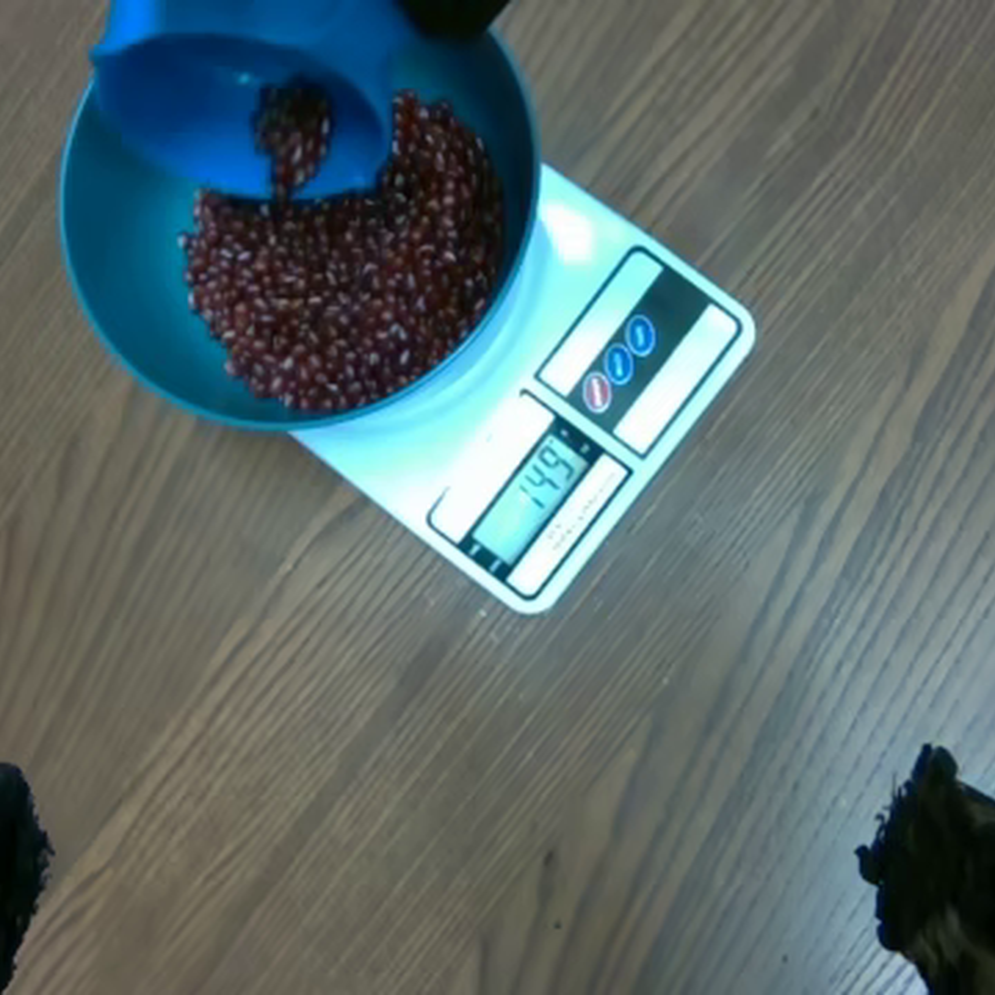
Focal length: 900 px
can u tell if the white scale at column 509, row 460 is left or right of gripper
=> right
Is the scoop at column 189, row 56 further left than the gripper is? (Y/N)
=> Y
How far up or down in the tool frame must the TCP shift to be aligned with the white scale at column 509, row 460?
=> down by 7.4 cm
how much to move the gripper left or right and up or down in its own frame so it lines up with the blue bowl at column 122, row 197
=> left by 13.3 cm and up by 2.7 cm
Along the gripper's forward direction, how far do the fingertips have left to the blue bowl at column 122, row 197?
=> roughly 27.7 cm
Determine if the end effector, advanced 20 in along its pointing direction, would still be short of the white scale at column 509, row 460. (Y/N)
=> N
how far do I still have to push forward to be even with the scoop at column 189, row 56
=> roughly 21.7 cm
